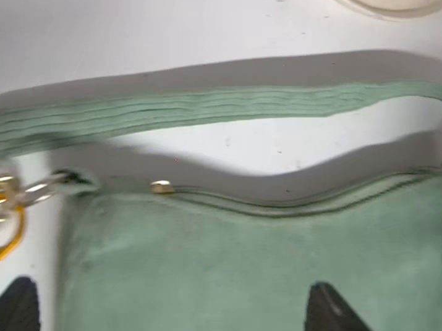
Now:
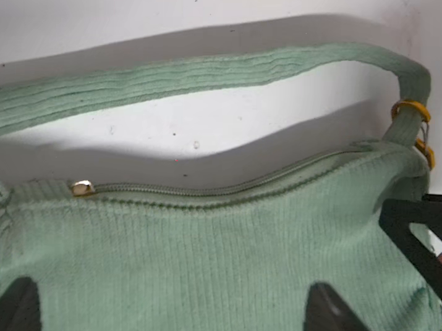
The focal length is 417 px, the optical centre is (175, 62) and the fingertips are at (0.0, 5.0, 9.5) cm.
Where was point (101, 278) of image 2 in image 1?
[177, 271]
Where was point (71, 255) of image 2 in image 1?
[152, 246]
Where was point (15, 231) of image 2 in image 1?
[107, 218]
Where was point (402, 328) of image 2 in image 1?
out of view
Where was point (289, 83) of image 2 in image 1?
[355, 115]
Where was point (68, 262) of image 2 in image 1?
[150, 252]
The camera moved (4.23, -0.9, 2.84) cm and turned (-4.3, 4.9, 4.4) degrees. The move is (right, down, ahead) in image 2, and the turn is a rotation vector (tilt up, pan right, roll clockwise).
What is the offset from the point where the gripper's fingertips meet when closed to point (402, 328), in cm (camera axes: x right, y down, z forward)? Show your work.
In image 1: out of view, so can't triangulate
Depth by eye ~ 22.9 cm
Right of the camera ~ 12.5 cm
Down from the camera ~ 13.7 cm
From the fingertips = (right, down, depth) - fingertips = (12.5, 13.7, 22.9) - (0.0, 5.0, 9.5) = (12.5, 8.7, 13.4) cm
Between the fingers? no
